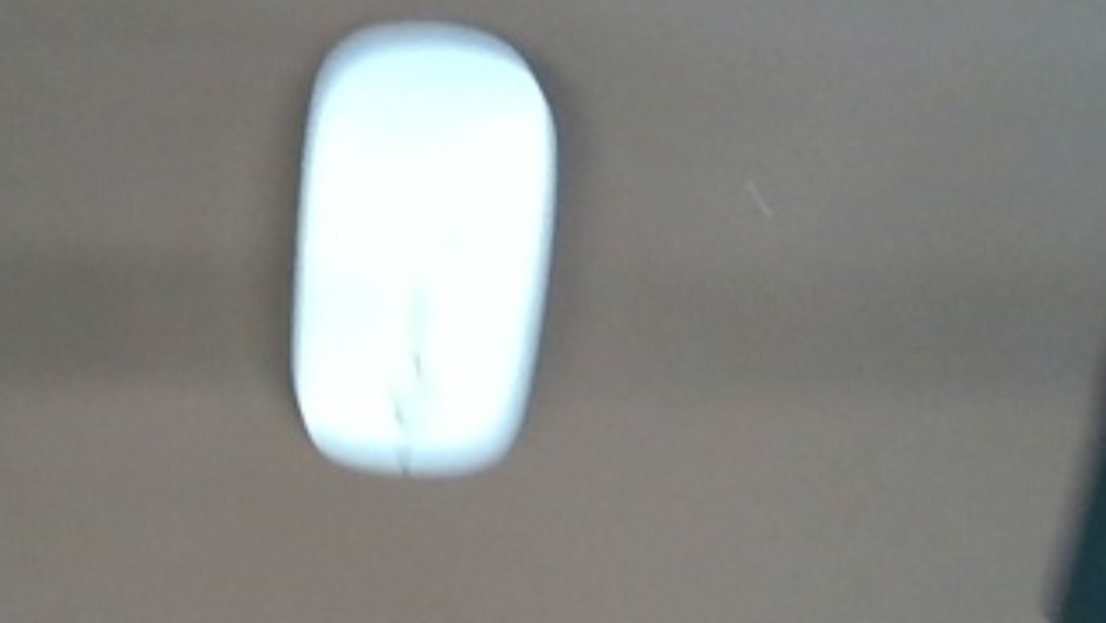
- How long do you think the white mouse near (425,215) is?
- Approximately 11.8 cm.
